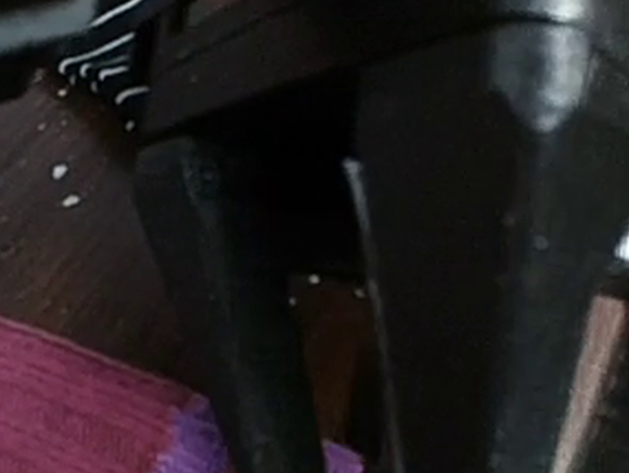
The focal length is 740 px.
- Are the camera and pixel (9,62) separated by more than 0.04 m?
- yes
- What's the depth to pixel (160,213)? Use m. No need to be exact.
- around 0.10 m
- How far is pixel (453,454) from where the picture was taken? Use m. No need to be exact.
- around 0.06 m
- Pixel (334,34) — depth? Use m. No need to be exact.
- around 0.07 m
